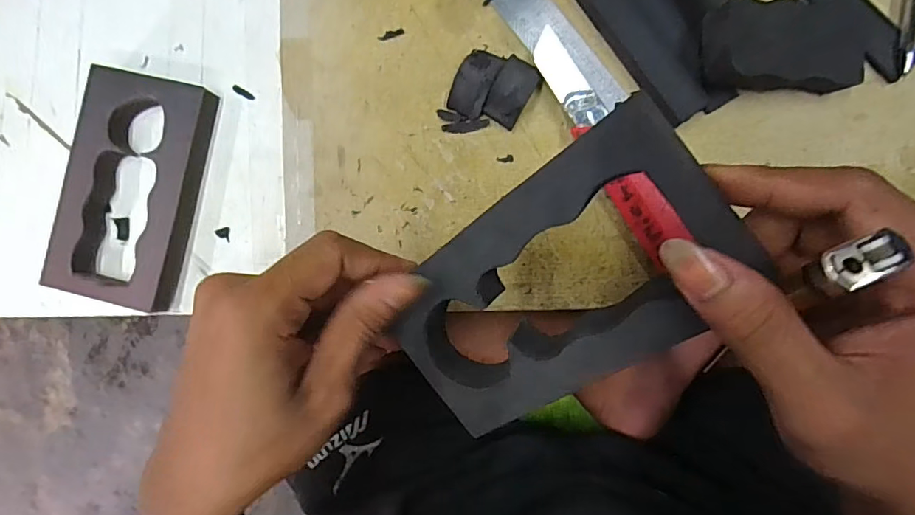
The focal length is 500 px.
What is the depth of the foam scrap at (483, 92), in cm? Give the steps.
Edges: (451, 85), (542, 85)
True size: about 5.5 cm
Size in pixels = 542 - 451 = 91 px
Depth = focal length * true size / size in pixels = 500 * 5.5 / 91 = 30.2 cm
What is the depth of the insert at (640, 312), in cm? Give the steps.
Edges: (439, 395), (709, 178)
True size: about 13.8 cm
Size in pixels = sqrt((709 - 439)^2 + (395 - 178)^2) = 346 px
Depth = focal length * true size / size in pixels = 500 * 13.8 / 346 = 19.9 cm
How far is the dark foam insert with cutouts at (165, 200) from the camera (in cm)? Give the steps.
Edges: (159, 77), (106, 302)
True size: about 14.8 cm
Size in pixels = sqrt((159 - 106)^2 + (302 - 77)^2) = 231 px
Depth = focal length * true size / size in pixels = 500 * 14.8 / 231 = 32.0 cm
